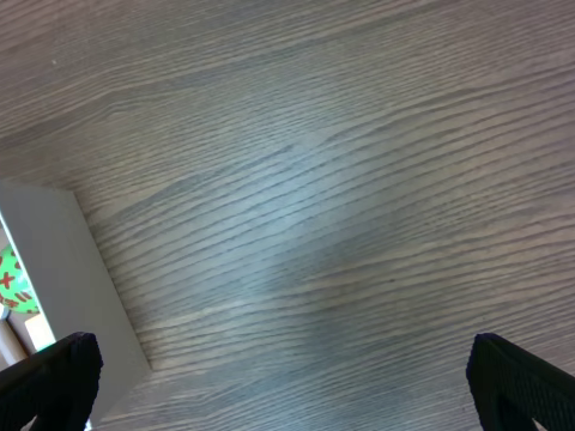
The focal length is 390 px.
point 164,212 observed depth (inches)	14.1
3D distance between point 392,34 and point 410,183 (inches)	5.4
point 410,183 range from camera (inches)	13.7
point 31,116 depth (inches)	14.5
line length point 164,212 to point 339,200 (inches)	6.3
